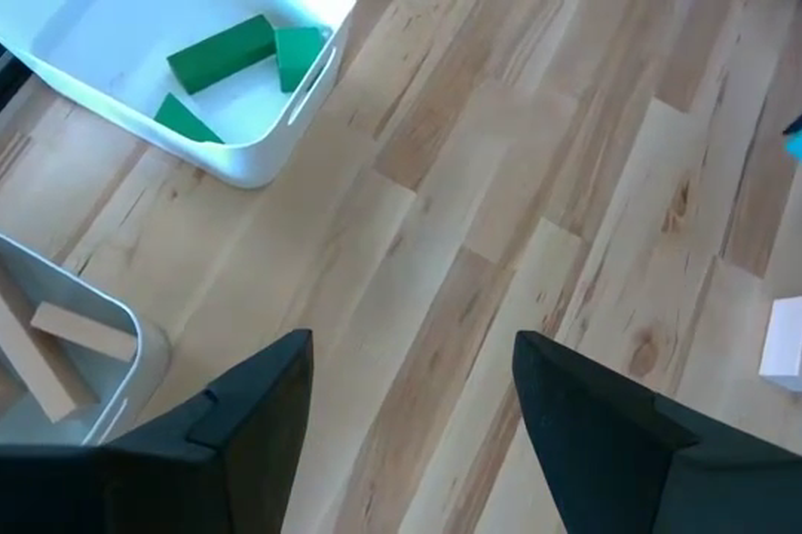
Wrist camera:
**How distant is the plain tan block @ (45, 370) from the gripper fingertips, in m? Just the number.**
0.245

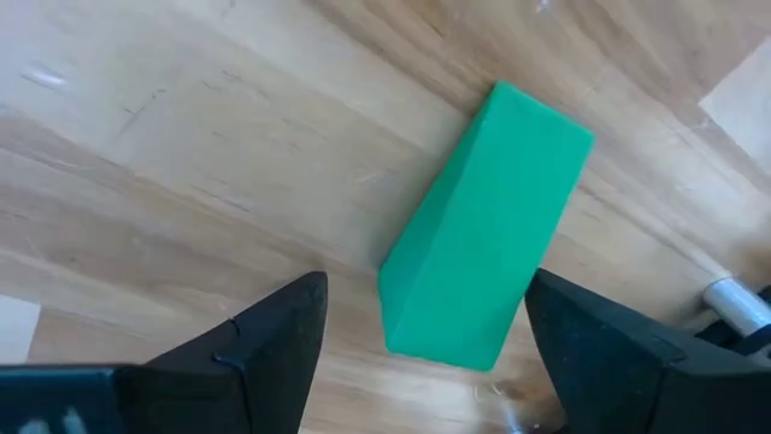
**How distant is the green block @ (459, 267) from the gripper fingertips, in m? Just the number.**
0.019

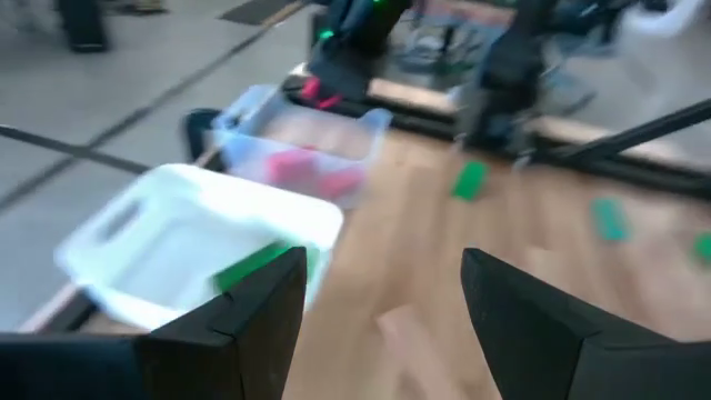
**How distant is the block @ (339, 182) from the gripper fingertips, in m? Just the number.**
0.325

